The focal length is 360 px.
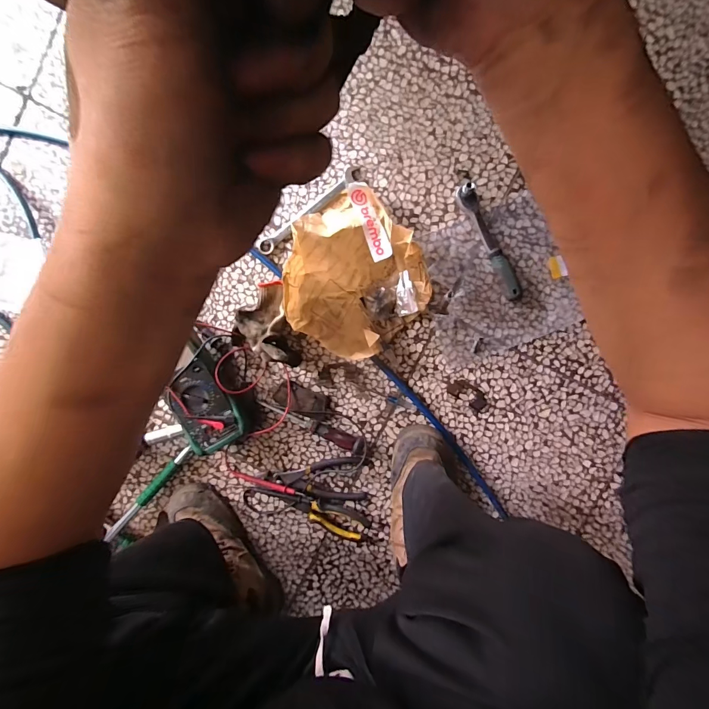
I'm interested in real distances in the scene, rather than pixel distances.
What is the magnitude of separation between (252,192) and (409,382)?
1.697 feet

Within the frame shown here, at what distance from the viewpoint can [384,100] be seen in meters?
0.591

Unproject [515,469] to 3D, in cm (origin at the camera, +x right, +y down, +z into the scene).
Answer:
(28.4, 20.2, 63.3)

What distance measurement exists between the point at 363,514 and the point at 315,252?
461mm

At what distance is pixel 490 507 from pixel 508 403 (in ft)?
0.632

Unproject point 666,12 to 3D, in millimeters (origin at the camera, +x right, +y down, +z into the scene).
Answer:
(492, -539, 565)

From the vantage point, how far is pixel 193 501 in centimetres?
60.2

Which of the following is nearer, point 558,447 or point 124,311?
point 124,311

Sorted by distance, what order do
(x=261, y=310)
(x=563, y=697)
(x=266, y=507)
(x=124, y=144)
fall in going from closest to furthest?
(x=124, y=144) < (x=563, y=697) < (x=261, y=310) < (x=266, y=507)

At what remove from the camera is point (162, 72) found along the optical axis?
93 mm

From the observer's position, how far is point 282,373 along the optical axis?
24.84 inches

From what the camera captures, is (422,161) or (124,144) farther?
(422,161)

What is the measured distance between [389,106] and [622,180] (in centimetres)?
54.1

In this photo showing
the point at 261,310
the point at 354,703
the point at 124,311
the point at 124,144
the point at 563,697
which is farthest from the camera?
the point at 261,310

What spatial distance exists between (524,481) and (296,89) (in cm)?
68.1

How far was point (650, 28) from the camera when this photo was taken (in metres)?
0.571

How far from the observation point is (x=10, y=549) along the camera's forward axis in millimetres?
197

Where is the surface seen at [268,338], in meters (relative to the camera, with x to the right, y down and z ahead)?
(-0.135, -0.025, 0.563)

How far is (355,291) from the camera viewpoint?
607 mm

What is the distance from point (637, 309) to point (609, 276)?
24mm

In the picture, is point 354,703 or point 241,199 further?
point 354,703

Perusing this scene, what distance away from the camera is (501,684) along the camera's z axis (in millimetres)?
177

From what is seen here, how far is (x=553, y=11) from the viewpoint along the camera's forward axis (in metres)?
0.138
